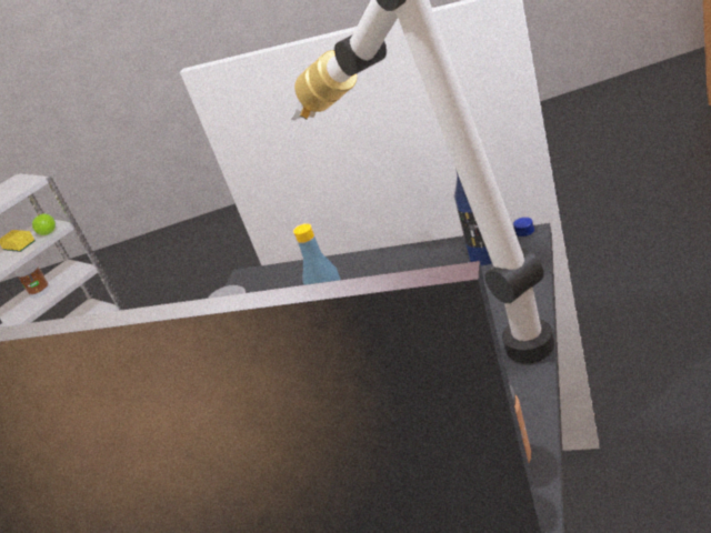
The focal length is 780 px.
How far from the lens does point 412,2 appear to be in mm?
969

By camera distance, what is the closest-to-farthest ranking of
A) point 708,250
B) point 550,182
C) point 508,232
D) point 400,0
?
point 400,0
point 508,232
point 550,182
point 708,250

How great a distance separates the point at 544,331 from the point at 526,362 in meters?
0.055

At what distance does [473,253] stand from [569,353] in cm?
56.3

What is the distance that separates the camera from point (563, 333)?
5.945 ft

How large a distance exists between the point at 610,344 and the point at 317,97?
139.5cm

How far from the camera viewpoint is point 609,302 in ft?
8.085

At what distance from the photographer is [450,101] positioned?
39.97 inches

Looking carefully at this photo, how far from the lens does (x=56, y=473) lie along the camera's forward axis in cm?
70.5

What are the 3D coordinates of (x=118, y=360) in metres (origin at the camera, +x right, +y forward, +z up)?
(-0.185, 0.604, -0.073)

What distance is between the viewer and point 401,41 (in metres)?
1.483

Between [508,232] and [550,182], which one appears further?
[550,182]

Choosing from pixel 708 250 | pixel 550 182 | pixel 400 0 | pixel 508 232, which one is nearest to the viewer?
pixel 400 0

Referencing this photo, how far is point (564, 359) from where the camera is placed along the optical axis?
6.086 feet

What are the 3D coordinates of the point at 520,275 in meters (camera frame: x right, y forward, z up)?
(0.234, 1.102, -0.013)

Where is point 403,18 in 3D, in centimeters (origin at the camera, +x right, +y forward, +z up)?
(6.1, 98.2, 31.4)

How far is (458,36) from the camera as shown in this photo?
4.782 feet

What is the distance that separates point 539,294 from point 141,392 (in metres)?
0.840

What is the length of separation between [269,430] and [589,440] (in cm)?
156.0

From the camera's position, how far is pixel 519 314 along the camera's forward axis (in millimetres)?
1143

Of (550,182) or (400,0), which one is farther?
(550,182)

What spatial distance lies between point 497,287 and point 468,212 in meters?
0.274
